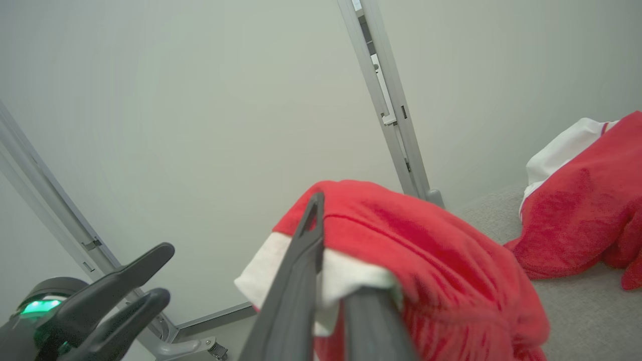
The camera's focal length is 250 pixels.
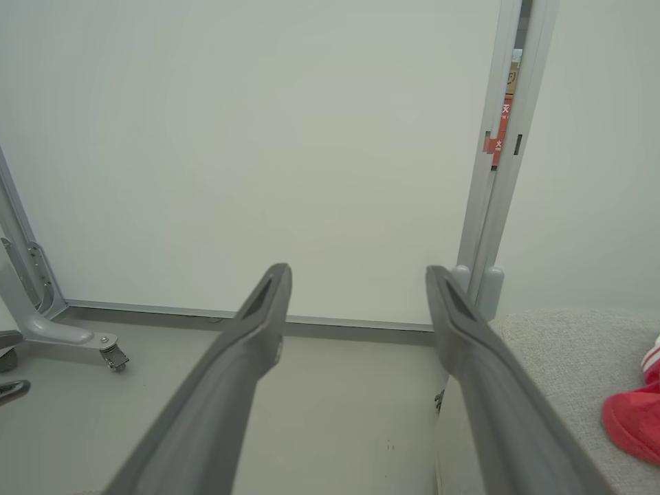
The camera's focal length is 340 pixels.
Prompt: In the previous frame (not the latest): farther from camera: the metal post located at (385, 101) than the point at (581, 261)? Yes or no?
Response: yes

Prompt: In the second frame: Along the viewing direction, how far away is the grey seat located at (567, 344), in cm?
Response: roughly 31.8 centimetres

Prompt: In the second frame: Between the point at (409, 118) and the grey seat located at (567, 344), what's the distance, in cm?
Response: roughly 42.1 centimetres

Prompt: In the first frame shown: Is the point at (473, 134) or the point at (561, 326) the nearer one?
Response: the point at (561, 326)

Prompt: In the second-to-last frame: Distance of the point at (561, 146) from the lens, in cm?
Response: roughly 29.9 centimetres

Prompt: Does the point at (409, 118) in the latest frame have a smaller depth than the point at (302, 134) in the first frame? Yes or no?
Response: yes

